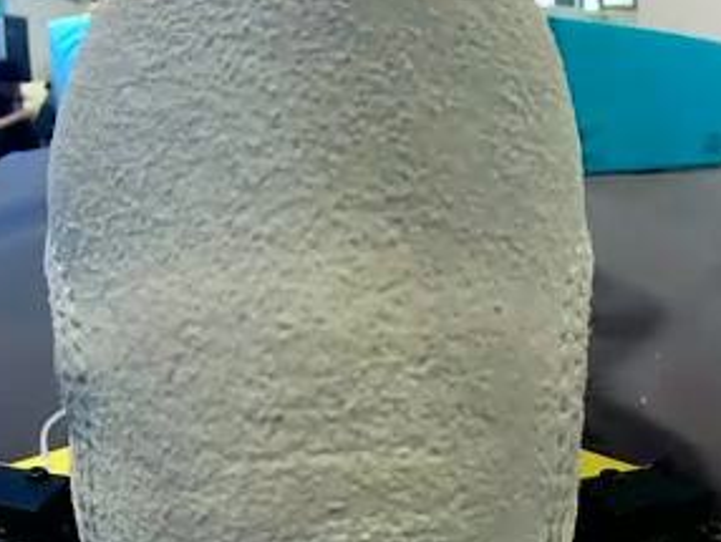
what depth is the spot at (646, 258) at 27.1 centimetres
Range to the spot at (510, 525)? 5.2 centimetres
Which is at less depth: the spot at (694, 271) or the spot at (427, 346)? the spot at (427, 346)
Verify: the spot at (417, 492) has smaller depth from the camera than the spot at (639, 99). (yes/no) yes
